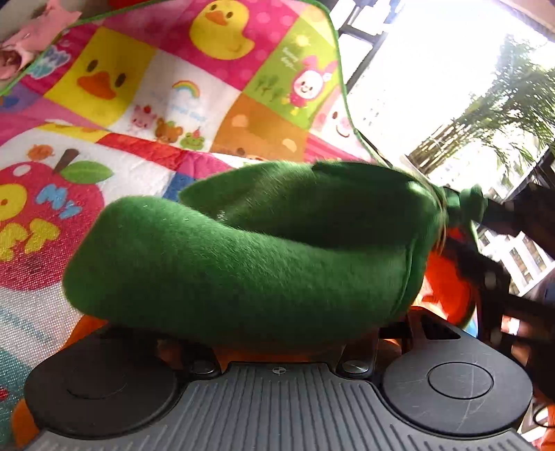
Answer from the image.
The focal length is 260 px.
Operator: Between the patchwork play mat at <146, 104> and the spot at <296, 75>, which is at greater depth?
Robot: The spot at <296, 75>.
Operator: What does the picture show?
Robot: A soft green plush or fabric item sits right in front of a black gripper, with a colourful cartoon-patterned mat behind it.
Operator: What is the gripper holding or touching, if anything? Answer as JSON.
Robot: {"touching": "soft green plush or fabric item", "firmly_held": "unclear"}
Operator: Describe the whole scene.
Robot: A fuzzy green item fills the middle of the view, just above the dark parts of a gripper. Behind it is a bright patchwork-style mat or cloth printed with ducks, a rainbow, a rabbit and a red apple. Green foliage stands against a bright background at the upper right, and part of a pink object shows at the upper left.
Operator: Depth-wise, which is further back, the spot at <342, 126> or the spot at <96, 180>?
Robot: The spot at <342, 126>.
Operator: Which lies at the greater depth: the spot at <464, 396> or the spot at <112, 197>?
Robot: The spot at <112, 197>.
